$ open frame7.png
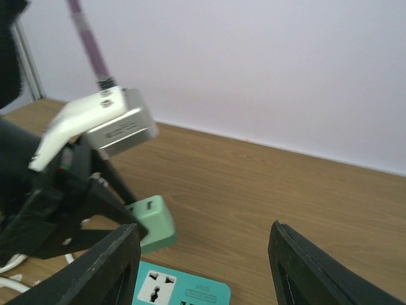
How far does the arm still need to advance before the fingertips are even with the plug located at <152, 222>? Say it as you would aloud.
ten centimetres
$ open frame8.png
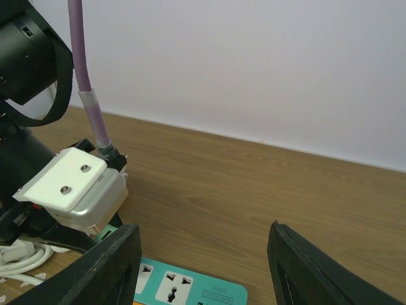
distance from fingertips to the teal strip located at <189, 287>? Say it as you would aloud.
twenty-one centimetres
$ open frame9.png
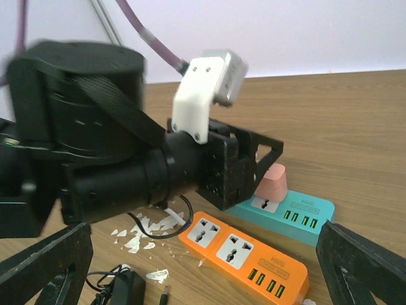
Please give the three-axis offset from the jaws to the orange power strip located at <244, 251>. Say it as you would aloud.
right by five centimetres / down by fifteen centimetres / forward by thirteen centimetres
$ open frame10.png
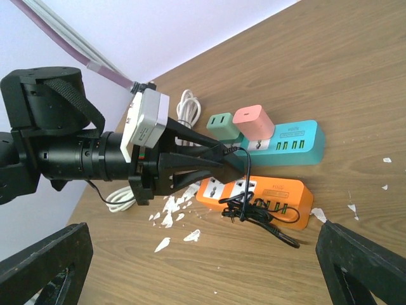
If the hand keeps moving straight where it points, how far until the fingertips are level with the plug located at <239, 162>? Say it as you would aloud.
twenty centimetres
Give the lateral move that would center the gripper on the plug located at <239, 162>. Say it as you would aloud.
right by four centimetres
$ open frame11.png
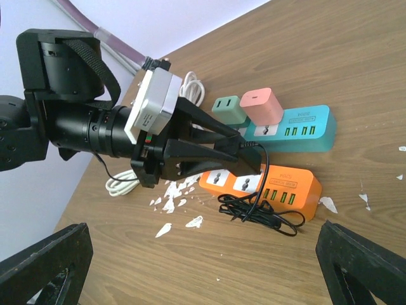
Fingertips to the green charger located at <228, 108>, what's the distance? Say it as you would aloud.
twenty-six centimetres
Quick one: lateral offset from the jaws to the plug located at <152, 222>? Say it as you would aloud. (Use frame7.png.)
left by five centimetres
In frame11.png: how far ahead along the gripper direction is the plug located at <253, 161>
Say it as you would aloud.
seventeen centimetres
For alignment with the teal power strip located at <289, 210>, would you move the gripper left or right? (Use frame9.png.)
right
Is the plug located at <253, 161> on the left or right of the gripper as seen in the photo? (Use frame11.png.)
right
